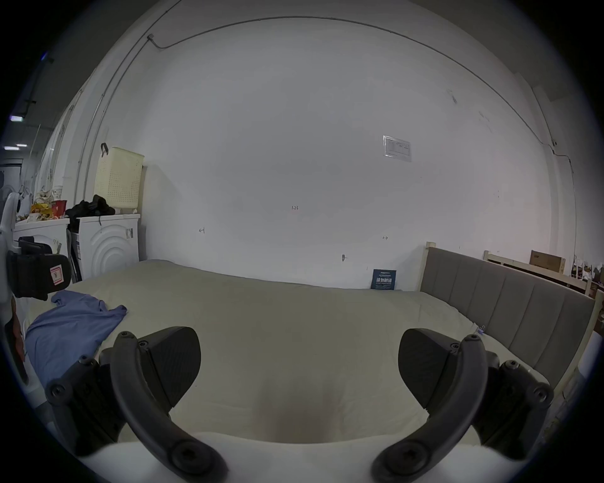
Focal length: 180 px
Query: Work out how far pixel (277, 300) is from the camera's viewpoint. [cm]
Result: 81.5
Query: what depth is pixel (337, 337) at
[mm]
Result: 549
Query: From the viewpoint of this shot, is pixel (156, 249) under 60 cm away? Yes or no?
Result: No
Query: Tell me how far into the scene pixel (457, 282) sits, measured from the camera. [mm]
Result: 680
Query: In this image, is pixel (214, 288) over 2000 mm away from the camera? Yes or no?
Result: No
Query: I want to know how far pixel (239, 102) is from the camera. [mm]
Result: 1019
